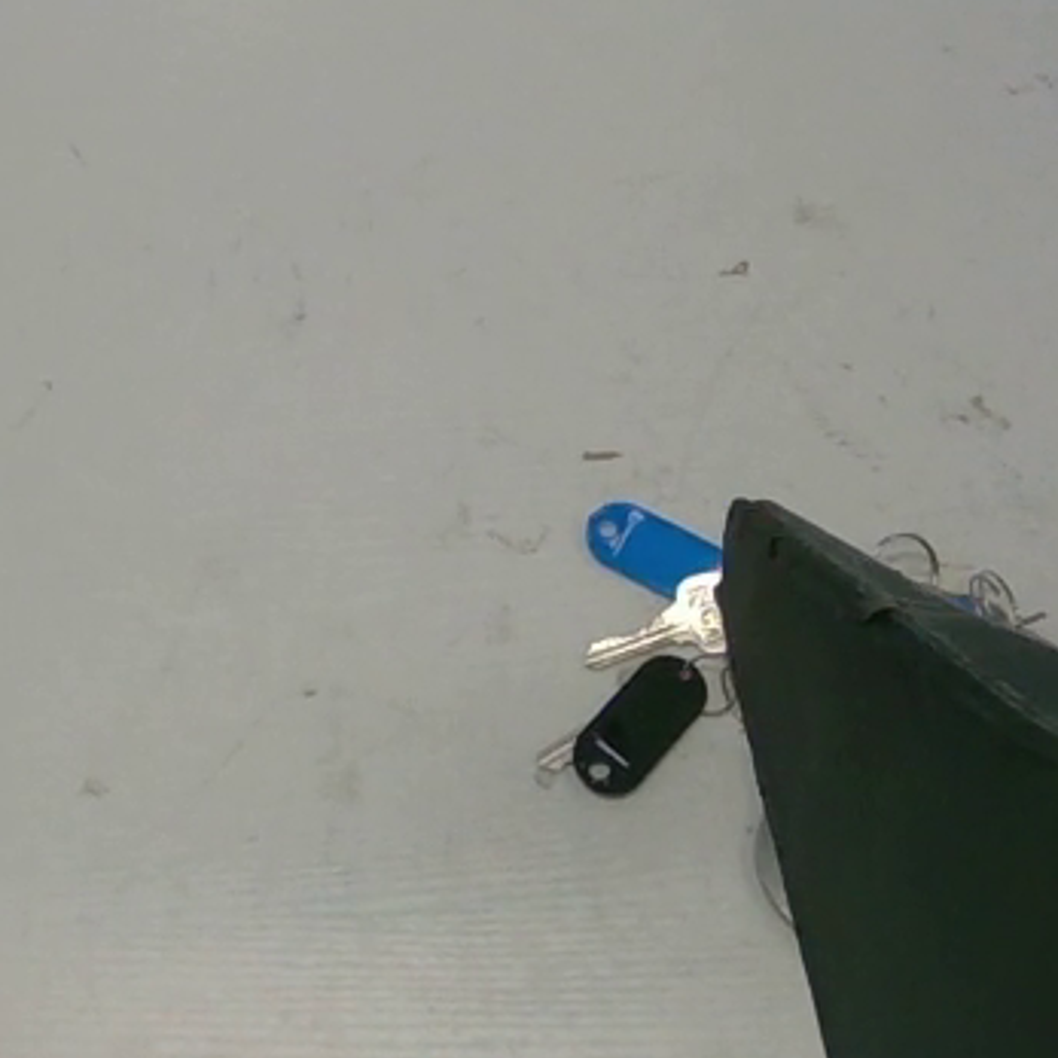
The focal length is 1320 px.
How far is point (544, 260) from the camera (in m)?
0.495
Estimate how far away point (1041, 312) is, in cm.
45.4
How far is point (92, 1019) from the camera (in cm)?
36.5
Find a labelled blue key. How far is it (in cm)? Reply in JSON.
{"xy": [644, 550], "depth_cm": 42.2}
